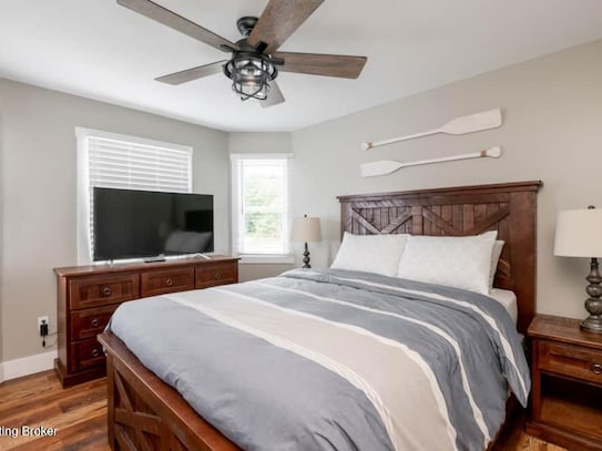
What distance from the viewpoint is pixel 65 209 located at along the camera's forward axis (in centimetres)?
299

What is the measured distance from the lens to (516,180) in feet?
8.36

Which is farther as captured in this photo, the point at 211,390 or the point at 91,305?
the point at 91,305

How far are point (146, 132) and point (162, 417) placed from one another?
3157 mm

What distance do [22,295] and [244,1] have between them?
2947 millimetres

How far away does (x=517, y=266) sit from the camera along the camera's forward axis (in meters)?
2.50

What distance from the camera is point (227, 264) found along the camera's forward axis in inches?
142

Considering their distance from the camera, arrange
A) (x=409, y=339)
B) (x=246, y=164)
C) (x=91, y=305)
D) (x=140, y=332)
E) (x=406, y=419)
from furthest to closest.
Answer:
(x=246, y=164) > (x=91, y=305) > (x=140, y=332) > (x=409, y=339) > (x=406, y=419)

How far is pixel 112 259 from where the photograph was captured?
2.98 m

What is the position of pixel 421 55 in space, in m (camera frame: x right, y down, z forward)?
(0.88, -1.24, 2.39)

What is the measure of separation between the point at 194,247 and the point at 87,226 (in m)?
1.05

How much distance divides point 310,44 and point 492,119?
158 centimetres

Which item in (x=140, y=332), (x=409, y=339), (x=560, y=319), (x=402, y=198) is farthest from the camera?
(x=402, y=198)

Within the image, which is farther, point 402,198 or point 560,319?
point 402,198

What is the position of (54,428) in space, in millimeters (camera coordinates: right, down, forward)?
(-1552, 1278, 2005)

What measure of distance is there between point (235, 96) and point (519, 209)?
260cm

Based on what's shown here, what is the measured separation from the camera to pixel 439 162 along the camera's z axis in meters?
2.95

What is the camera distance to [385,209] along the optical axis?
328cm

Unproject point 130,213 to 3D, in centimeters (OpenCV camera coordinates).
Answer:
(-165, -12, 309)

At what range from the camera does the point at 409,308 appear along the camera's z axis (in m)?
1.71

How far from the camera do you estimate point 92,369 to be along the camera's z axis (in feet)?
8.72

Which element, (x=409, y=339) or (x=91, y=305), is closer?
(x=409, y=339)

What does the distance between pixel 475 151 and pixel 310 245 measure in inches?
82.2
